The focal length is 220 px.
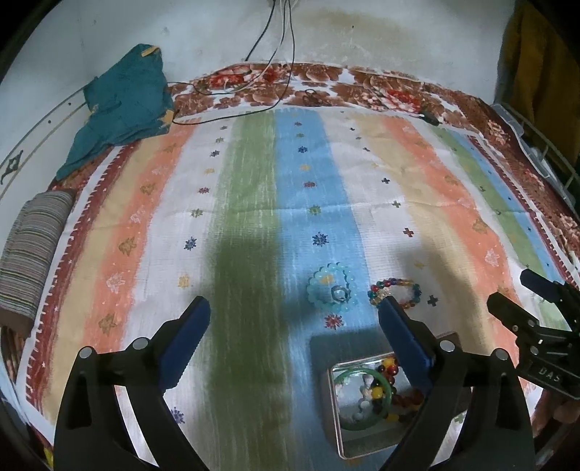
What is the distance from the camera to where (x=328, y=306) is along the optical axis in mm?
259

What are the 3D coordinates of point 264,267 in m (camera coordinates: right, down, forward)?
(-0.039, 0.037, 0.286)

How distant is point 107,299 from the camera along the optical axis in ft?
0.78

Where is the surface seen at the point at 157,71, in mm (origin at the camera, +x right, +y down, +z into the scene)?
(-559, -684, 584)

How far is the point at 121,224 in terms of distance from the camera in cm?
32.1

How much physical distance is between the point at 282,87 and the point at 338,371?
2.698 ft

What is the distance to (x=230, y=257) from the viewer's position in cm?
29.2

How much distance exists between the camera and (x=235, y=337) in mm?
228

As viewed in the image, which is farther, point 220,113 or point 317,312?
point 220,113

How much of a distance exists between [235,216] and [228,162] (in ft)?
0.49

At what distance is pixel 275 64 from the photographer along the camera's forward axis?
693 mm

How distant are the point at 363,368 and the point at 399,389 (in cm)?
5.7

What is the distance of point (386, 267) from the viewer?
287 millimetres

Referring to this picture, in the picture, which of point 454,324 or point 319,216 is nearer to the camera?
point 454,324

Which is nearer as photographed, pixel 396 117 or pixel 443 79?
pixel 396 117

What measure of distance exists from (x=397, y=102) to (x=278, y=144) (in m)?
0.54

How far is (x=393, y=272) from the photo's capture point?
28.4 cm
